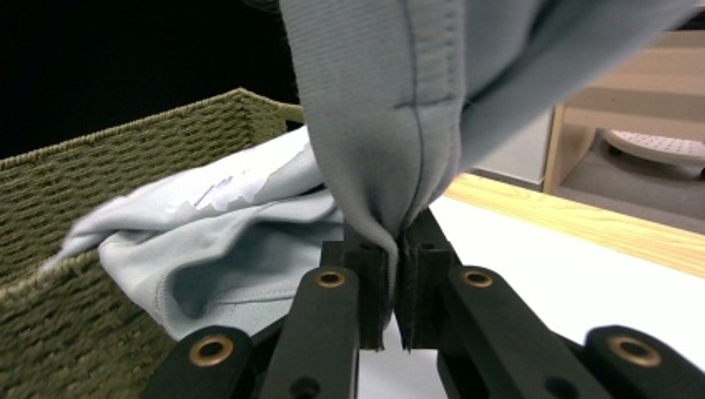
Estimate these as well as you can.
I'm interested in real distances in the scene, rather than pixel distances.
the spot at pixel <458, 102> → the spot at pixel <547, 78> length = 0.02 m
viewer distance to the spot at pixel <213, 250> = 0.16 m
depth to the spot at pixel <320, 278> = 0.07 m
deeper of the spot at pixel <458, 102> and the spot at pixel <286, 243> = the spot at pixel <286, 243>
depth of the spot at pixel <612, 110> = 1.13 m
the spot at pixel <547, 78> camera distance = 0.07 m
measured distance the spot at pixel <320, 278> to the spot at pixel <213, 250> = 0.10 m
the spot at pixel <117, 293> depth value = 0.21 m
